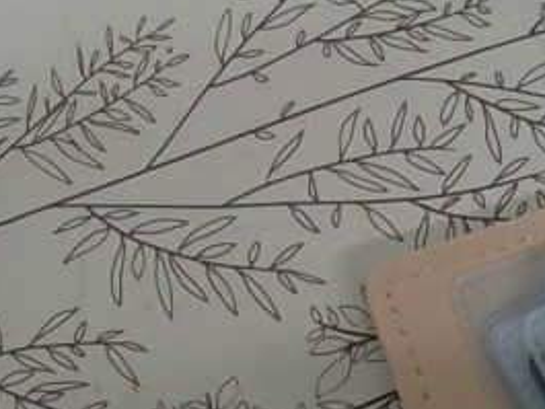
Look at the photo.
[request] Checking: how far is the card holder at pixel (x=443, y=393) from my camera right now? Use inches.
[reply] 4
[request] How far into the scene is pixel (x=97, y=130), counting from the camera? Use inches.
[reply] 5
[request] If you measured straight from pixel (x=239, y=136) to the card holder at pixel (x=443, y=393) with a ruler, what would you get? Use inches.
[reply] 2
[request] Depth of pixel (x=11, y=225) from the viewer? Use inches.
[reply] 5
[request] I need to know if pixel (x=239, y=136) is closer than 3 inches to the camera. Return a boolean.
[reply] False
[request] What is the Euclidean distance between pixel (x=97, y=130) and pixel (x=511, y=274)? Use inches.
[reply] 3
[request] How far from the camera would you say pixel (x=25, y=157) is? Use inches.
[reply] 5
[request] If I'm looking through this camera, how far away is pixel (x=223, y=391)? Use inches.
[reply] 5
